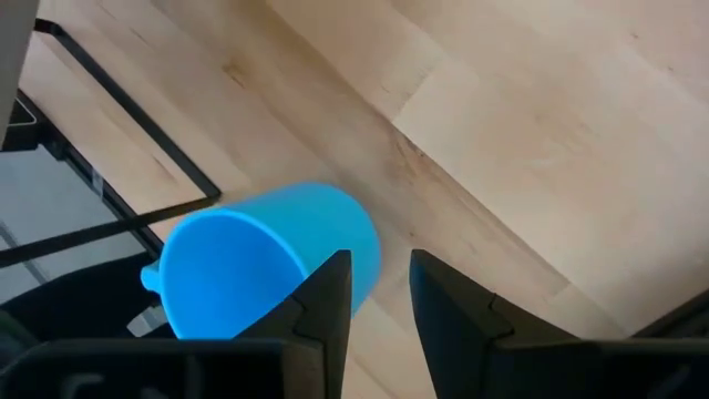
Query: Give me the depth of point [175, 265]. Tell me briefly.
Result: That's 166 mm.
Query: What's the distance from my viewpoint to point [461, 52]? Tell me briefly.
Result: Close to 180 mm.
Query: Need depth of the blue mug at [266, 266] from the camera. Tell me briefly.
Result: The camera is 226 mm from the blue mug at [266, 266].
Query: Which is closest to the camera between point [199, 39] and point [542, 109]? Tell me briefly.
Result: Point [542, 109] is closest.
